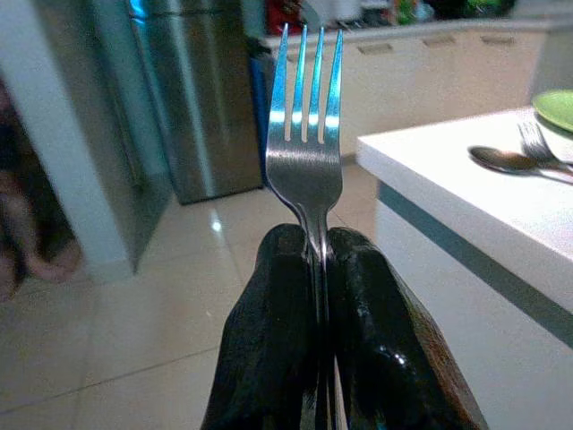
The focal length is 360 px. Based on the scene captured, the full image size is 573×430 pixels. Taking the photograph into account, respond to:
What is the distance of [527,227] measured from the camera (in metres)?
0.245

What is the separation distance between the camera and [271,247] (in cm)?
8.4

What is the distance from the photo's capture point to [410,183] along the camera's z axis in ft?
1.122

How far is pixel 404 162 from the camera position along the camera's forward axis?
355mm

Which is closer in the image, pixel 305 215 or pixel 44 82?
pixel 305 215

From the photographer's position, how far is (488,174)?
1.047 ft

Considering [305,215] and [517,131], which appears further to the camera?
[517,131]

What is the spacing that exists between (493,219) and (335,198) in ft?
0.669

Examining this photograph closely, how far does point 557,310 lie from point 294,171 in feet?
0.726

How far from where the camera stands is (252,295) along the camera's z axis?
0.067 meters

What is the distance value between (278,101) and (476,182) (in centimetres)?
24.3

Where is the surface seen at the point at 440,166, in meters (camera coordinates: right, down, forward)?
(0.146, -0.043, 0.343)

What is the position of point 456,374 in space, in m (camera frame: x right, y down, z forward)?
(0.030, 0.029, 0.064)

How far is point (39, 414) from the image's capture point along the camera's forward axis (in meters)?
0.914

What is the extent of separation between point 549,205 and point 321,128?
0.232 metres

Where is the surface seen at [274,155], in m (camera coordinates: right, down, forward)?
(-0.004, -0.018, 0.116)

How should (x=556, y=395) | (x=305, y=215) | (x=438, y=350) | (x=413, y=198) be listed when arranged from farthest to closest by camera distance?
1. (x=413, y=198)
2. (x=556, y=395)
3. (x=305, y=215)
4. (x=438, y=350)

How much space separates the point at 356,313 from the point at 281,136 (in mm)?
70

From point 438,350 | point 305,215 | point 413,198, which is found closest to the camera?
point 438,350

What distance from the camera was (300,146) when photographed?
4.64 inches

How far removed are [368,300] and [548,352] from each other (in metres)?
0.254

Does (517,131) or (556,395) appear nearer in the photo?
(556,395)

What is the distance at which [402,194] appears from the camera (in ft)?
1.174
